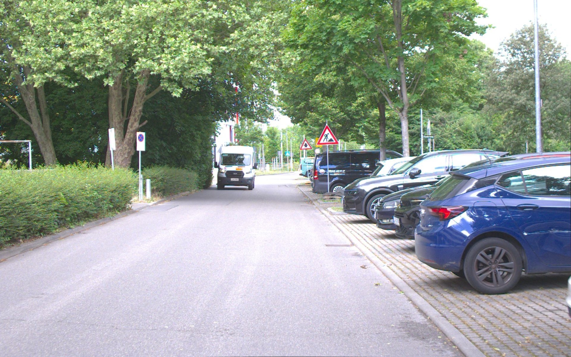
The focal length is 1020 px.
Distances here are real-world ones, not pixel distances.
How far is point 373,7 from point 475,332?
19.7 m

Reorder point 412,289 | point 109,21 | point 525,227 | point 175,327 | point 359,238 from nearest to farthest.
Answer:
1. point 175,327
2. point 525,227
3. point 412,289
4. point 359,238
5. point 109,21

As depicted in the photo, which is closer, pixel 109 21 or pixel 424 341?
pixel 424 341

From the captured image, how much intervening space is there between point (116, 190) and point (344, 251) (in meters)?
9.19

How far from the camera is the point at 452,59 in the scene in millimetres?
33920

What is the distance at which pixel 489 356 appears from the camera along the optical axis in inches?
318

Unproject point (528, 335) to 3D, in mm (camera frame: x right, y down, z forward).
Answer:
(2137, 1386, 8881)

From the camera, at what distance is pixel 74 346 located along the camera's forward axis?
865cm

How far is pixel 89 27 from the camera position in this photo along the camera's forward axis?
121ft

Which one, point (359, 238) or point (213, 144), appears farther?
point (213, 144)

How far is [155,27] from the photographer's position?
36452 millimetres

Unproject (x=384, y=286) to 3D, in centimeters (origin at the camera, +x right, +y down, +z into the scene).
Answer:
(126, 139, 1278)

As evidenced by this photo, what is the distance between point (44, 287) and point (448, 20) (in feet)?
58.2

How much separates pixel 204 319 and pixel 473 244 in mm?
3026

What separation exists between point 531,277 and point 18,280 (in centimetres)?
651

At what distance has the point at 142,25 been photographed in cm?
3717

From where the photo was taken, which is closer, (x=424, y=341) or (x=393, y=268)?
(x=424, y=341)

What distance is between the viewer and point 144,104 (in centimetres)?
4300

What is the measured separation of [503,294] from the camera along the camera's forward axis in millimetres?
11026

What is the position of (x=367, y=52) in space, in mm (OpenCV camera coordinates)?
(2402, -3500, 29259)

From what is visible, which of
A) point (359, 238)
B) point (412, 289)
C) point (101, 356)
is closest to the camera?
point (101, 356)

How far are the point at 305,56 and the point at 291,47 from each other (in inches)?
49.3

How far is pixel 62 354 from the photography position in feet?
27.1
